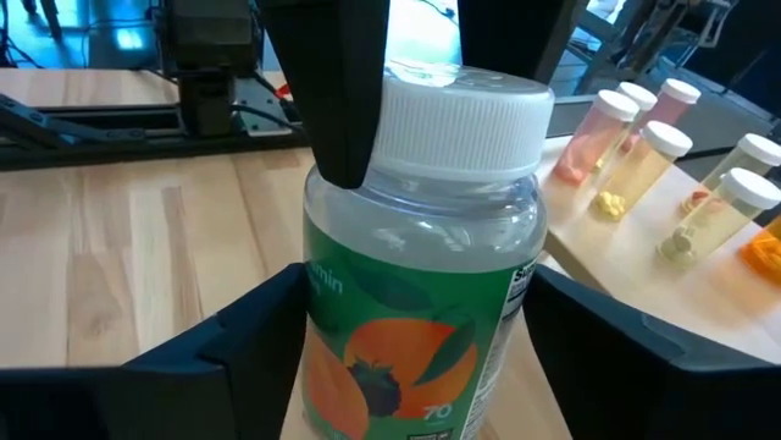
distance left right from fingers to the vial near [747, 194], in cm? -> 17.5 cm right
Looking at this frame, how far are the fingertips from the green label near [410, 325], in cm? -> 2.8 cm
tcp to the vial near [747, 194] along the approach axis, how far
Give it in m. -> 0.098 m
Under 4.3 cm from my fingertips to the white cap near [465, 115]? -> No
